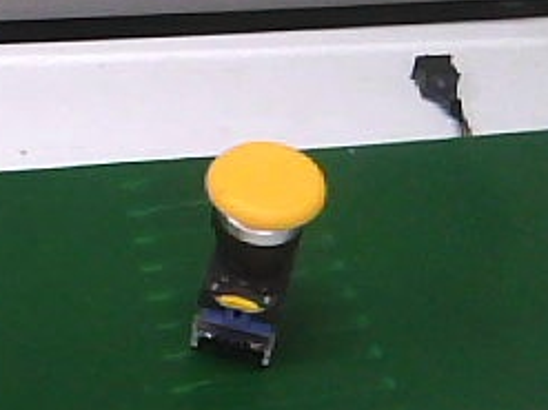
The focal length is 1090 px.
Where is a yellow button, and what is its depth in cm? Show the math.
Position in the image: (265, 182)
Endpoints: (207, 186), (325, 186)
Size in the image = 325 - 207 = 118 px
Actual size ≈ 3.7 cm
Distance from the camera = focal length × actual size / size in the image = 1090 × 3.7 / 118 = 34.2 cm
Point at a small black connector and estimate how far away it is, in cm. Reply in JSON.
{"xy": [438, 80], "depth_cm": 60.0}
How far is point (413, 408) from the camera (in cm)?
37.9
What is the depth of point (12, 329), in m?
0.393
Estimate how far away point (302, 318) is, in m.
0.403
